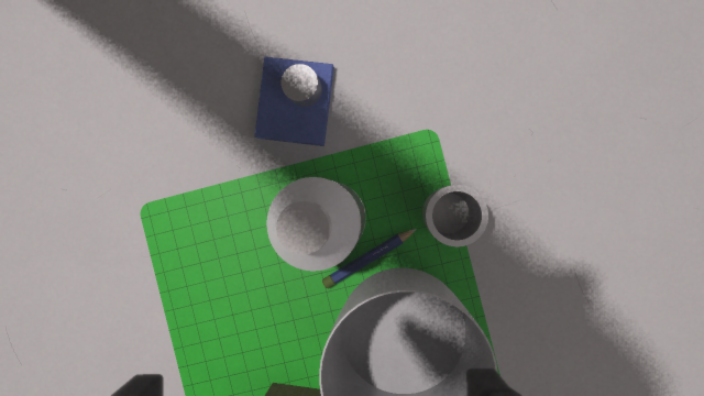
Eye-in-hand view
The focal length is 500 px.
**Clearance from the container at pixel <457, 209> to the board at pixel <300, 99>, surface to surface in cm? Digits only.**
9.3

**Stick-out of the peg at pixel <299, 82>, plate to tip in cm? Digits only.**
2.4

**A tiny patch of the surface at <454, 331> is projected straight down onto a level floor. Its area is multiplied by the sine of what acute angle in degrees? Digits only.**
90

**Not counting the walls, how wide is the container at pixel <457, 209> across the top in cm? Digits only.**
3.4

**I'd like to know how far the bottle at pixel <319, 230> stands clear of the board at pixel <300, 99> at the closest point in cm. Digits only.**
2.9

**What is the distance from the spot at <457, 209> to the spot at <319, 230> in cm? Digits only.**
15.8

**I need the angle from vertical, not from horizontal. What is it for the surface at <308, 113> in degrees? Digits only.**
90

